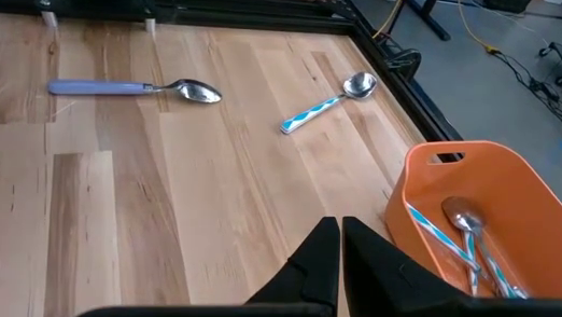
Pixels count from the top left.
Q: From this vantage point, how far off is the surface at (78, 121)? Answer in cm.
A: Roughly 34.2 cm
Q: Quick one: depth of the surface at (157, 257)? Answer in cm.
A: Roughly 27.1 cm
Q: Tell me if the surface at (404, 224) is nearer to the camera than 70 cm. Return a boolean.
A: True
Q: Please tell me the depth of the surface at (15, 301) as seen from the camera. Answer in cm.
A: Roughly 23.3 cm
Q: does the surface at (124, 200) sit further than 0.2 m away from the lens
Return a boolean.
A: True
